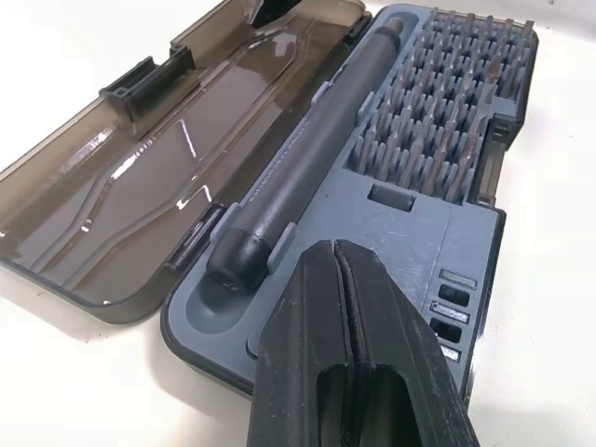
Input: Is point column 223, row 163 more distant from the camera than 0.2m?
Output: No.
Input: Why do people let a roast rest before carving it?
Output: Resting helps the meat keep its juices when it is cut.
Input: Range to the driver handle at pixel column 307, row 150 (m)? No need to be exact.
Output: The depth is 0.12m.
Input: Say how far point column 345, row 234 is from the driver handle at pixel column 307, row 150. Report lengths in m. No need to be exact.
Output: The distance is about 0.03m.
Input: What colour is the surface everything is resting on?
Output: The surface is white.
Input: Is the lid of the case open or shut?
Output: Open.
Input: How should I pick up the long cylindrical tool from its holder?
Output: Grip its middle and lift straight up.
